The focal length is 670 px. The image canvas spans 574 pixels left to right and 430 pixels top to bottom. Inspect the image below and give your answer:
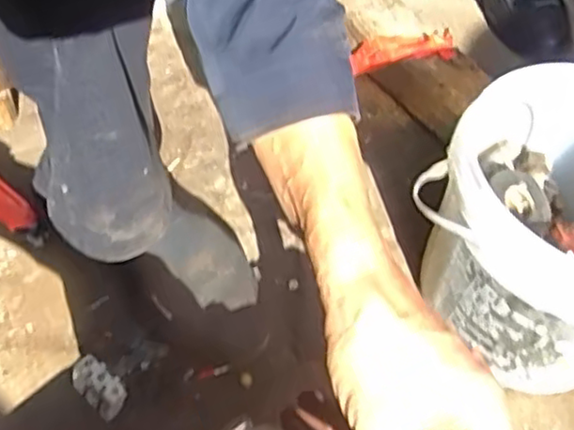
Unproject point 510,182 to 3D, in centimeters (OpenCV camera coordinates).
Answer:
(17.9, -2.6, 53.4)

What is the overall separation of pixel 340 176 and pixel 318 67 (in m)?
0.07

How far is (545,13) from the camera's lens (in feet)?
2.76

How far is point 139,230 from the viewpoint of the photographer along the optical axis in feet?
1.46

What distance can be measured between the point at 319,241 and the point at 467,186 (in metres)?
0.17

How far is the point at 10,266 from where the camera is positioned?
0.61 meters

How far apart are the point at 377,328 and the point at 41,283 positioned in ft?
1.25

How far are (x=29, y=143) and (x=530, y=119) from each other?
0.51 metres

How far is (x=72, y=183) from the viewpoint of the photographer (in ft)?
1.36

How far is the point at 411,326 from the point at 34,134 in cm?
53.7

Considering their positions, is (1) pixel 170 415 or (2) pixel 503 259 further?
(1) pixel 170 415

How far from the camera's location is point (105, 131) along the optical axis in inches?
14.35

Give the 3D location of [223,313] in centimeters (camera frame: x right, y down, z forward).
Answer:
(-5.1, 7.8, 54.8)

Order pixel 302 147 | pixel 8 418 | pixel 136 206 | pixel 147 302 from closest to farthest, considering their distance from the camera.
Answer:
pixel 302 147 → pixel 136 206 → pixel 8 418 → pixel 147 302

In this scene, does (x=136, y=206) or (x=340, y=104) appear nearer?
(x=340, y=104)

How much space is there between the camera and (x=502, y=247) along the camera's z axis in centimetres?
44.6

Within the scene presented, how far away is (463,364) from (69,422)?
34.3 centimetres

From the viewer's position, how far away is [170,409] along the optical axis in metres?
0.55

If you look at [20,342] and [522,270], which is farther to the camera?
[20,342]

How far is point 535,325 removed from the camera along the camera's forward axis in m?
0.49

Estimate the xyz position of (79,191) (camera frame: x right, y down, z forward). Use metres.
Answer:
(-0.128, -0.015, 0.414)

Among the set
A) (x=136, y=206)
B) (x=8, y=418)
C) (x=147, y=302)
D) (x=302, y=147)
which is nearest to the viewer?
(x=302, y=147)

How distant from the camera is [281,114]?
14.59 inches
